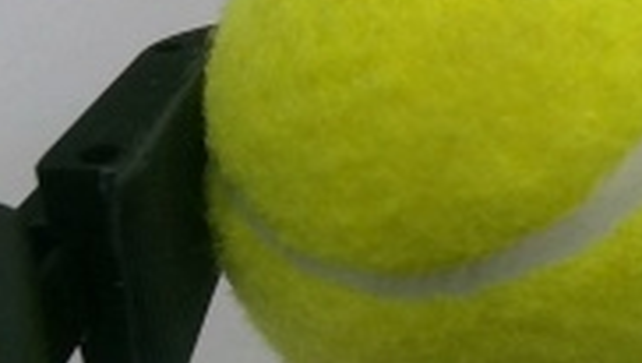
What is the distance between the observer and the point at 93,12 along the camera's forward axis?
0.292m

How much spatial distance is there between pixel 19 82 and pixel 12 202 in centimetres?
4.8

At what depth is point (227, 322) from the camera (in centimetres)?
22.7

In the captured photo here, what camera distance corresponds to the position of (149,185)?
84 mm

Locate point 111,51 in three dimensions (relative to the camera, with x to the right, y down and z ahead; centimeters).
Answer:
(-7.2, -4.6, 28.2)

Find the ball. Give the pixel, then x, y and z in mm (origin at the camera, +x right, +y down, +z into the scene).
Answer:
(520, 135), at (17, -4, 62)

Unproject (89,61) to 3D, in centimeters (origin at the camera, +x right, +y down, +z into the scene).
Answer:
(-7.8, -4.2, 27.9)

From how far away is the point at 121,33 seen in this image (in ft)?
0.938

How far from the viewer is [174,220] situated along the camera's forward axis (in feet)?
0.296

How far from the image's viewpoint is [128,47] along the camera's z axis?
11.12 inches

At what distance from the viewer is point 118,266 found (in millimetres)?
82

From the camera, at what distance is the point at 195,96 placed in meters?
0.095

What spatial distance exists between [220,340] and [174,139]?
144 millimetres
